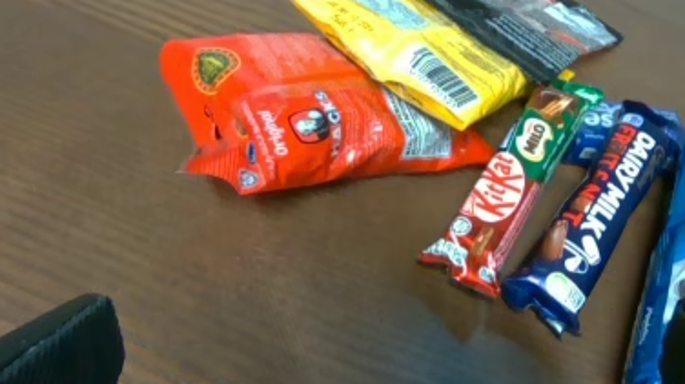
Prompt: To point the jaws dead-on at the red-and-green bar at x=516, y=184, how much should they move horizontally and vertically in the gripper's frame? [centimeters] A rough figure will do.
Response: 6 to the right, then 8 down

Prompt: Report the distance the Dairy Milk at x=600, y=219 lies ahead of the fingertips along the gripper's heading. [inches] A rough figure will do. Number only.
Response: 6

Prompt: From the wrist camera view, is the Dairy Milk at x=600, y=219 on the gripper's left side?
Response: no

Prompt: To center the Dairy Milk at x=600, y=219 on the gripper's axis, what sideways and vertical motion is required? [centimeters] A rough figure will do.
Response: 10 to the right, then 9 down

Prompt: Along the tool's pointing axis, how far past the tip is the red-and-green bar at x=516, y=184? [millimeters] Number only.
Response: 164

